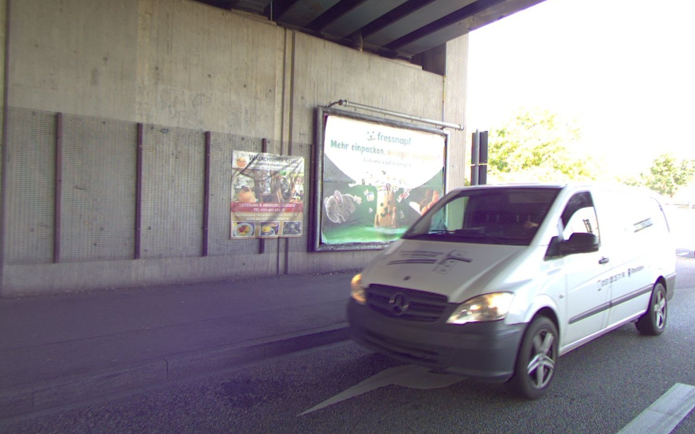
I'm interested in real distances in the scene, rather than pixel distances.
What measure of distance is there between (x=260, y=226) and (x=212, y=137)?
1704 millimetres

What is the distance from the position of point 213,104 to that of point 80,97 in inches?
77.4

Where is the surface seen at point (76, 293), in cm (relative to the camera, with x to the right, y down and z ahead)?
(-372, 101, 686)

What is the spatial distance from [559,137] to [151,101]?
183 feet

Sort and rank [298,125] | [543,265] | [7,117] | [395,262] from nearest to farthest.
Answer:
[543,265] < [395,262] < [7,117] < [298,125]

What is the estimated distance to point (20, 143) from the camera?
21.6 ft

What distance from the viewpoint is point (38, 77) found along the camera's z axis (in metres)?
6.68

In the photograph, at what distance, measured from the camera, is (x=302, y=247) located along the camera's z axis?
9399mm

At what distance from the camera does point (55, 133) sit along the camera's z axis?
6.81 m

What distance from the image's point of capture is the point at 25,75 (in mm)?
6587

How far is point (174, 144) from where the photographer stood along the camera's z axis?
7828 mm

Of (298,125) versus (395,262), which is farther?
(298,125)

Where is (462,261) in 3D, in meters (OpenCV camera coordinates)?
(1.01, 0.38, 4.22)

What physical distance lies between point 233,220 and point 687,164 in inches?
2180

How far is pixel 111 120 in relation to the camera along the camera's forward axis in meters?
7.24

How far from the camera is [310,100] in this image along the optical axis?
9391 millimetres

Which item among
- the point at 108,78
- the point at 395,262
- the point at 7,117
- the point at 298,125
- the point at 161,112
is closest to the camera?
the point at 395,262

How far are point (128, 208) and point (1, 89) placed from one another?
84.8 inches

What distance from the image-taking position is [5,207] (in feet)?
21.4

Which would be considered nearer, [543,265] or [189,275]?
[543,265]

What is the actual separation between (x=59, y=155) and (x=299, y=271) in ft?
14.3

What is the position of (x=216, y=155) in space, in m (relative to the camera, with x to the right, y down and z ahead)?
(-2.20, -1.00, 8.25)
